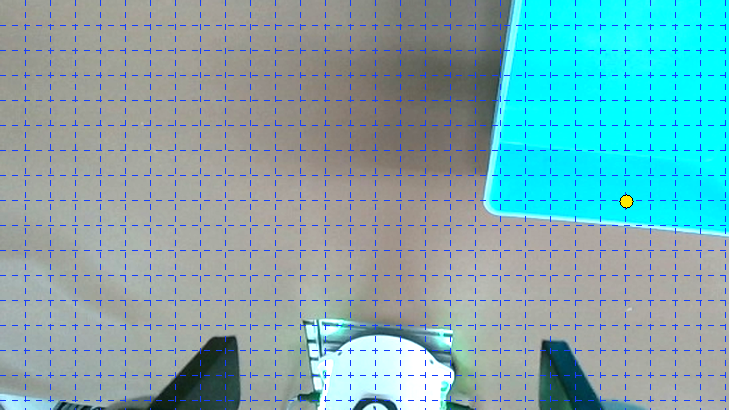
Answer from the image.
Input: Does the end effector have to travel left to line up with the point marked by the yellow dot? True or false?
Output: false
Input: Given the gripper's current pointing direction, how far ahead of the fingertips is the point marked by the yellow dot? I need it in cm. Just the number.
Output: 27.9
